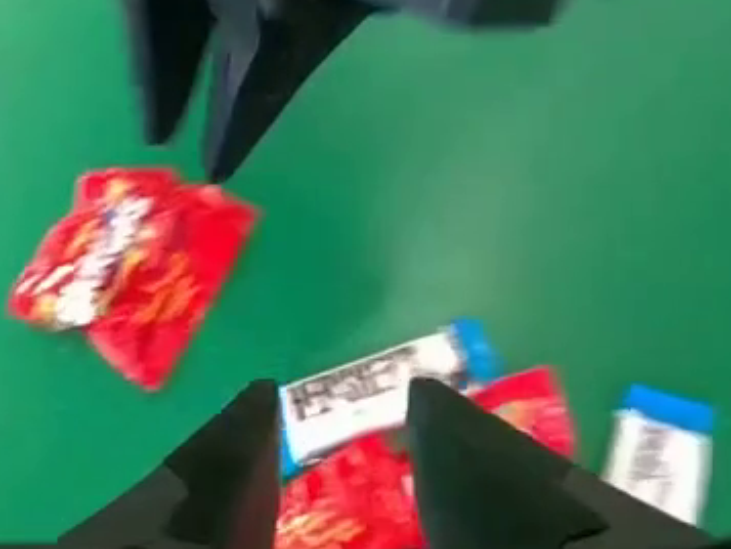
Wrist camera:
**Measure how far the surface at x=279, y=162 and the surface at x=426, y=238 are from each other. Tell me briefly.**
Roughly 7.0 centimeters.

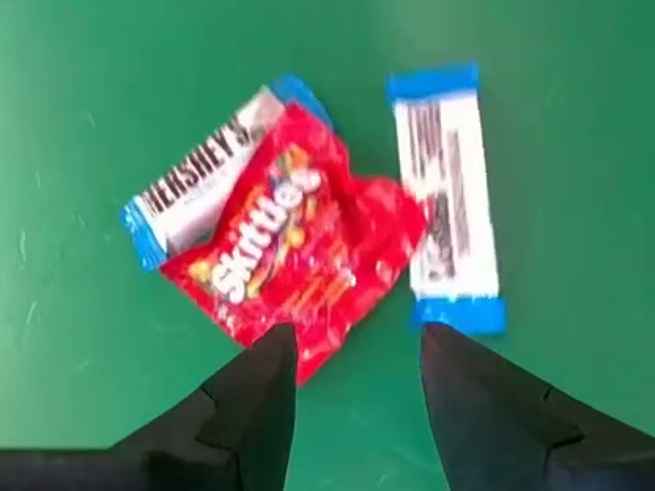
**Measure how far the surface at x=321, y=110 and the surface at x=405, y=387 are from each other. Tell me briefly.**
Roughly 10.8 centimeters.

